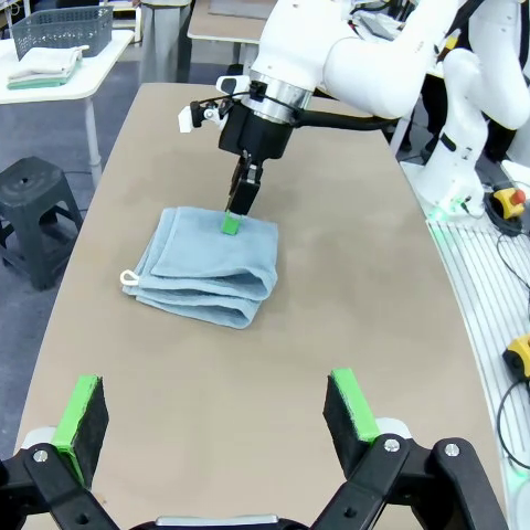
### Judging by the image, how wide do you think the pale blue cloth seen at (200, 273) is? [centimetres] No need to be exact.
19 centimetres

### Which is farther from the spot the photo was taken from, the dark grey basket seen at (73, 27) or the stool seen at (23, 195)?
The stool

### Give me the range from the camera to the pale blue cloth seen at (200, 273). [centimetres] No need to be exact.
54 centimetres

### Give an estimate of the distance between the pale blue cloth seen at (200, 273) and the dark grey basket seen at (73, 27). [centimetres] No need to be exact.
98 centimetres

